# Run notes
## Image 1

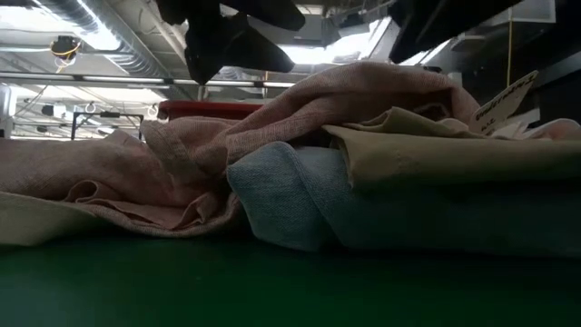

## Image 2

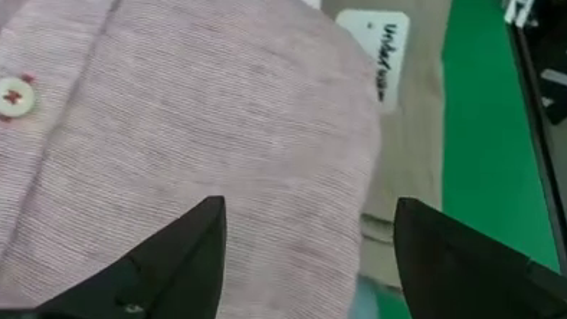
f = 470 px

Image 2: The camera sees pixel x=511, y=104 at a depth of 14.7 inches.
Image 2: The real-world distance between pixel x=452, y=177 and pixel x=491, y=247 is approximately 9.7 inches.
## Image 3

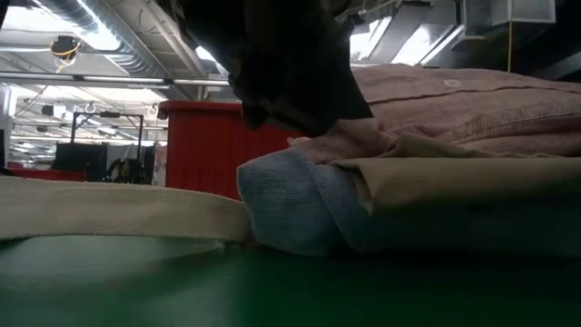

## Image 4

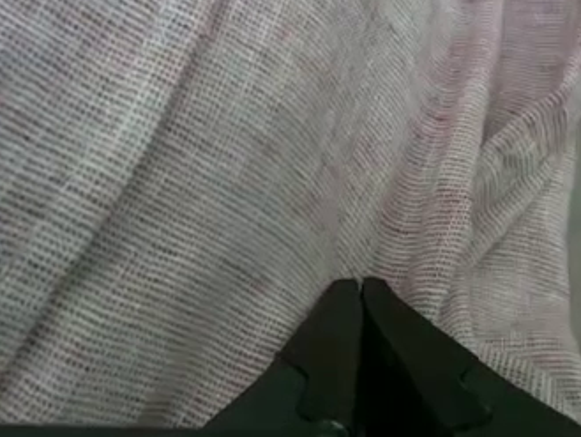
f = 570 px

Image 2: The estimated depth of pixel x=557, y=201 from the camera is 13.0 inches.
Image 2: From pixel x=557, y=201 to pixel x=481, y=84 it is 4.1 inches.
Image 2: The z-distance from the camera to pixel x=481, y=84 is 14.8 inches.
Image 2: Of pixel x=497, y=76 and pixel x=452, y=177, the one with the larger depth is pixel x=497, y=76.
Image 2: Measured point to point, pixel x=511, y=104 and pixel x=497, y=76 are 1.1 inches apart.
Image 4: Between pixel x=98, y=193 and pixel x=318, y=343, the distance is 1.5 inches.
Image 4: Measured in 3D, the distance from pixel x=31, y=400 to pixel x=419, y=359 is 2.1 inches.
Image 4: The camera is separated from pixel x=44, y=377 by 3.1 inches.
